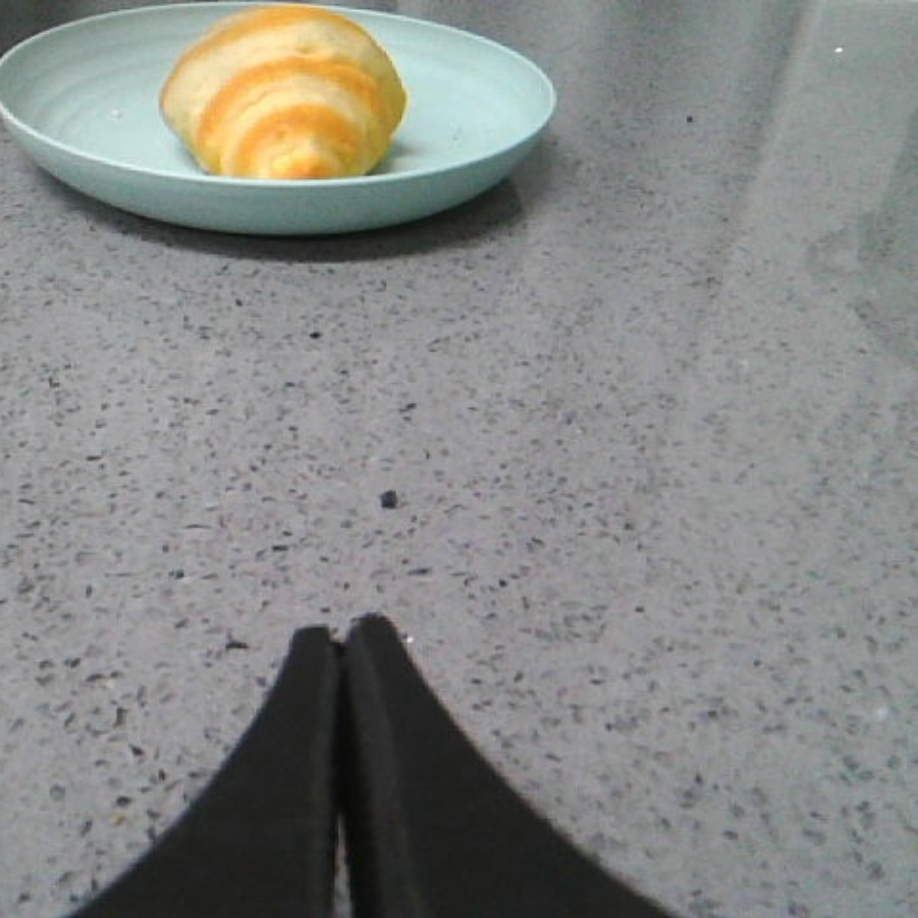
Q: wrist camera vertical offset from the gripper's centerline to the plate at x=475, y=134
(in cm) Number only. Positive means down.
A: -5.3
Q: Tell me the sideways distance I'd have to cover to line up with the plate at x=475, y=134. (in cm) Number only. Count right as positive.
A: 5.4
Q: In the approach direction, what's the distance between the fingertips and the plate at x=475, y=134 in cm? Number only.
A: 29.1
